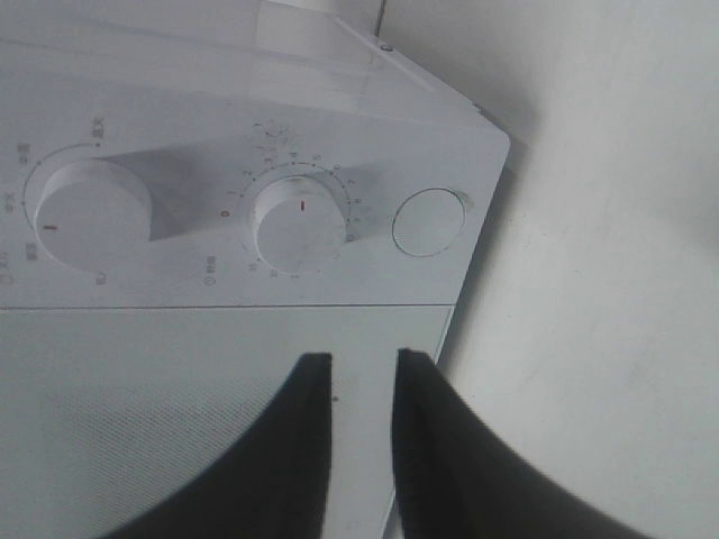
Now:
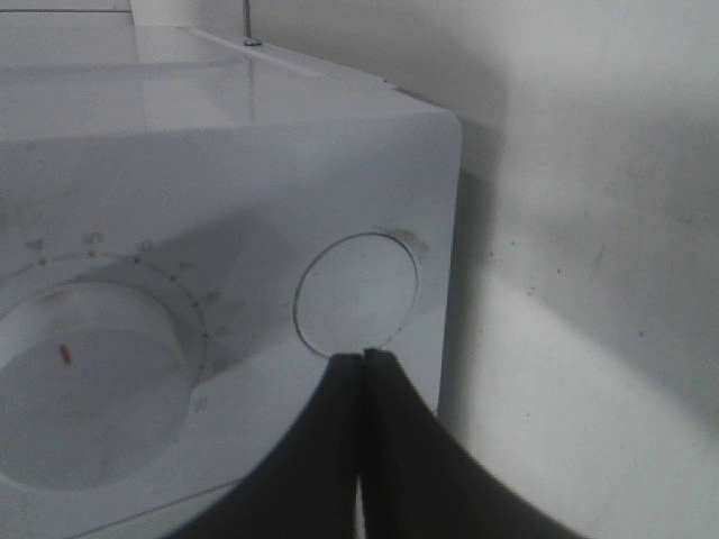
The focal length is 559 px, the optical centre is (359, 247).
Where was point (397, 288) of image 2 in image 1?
[451, 223]
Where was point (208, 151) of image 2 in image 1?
[378, 127]
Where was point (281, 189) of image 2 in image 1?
[406, 154]
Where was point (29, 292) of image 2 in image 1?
[284, 175]
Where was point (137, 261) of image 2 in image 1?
[331, 173]
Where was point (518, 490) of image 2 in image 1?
[491, 360]
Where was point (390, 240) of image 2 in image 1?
[454, 196]
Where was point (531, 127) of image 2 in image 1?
[548, 151]
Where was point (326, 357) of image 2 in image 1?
[403, 251]
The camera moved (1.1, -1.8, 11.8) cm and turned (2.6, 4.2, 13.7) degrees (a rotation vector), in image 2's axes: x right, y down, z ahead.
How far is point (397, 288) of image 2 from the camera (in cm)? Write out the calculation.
Same point in image 1: (451, 223)
Lens distortion: small
Corrected for the turn = (451, 223) rotated by (-2.6, -4.2, -13.7) degrees = (404, 232)
Parallax in y = 232 − 288 = -56 px
Pixels from centre = 232 − 247 = -15 px
Depth = (focal length × move down − pixels from centre × move ahead) ÷ parallax = (559 × (-1.8) − (-15) × 11.8) ÷ (-56) = (-1006.2 − (-177)) ÷ (-56) = -829.2 ÷ (-56) = 14.8 cm
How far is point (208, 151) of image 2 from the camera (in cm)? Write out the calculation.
Same point in image 1: (378, 127)
Lens distortion: small
Corrected for the turn = (378, 127) rotated by (-2.6, -4.2, -13.7) degrees = (312, 157)
Parallax in x = 312 − 208 = 104 px
Pixels from centre = 312 − 359 = -47 px
Depth = (focal length × move right − pixels from centre × move ahead) ÷ parallax = (559 × 1.1 − (-47) × 11.8) ÷ 104 = (614.9 − (-554.6)) ÷ 104 = 1169.5 ÷ 104 = 11.2 cm
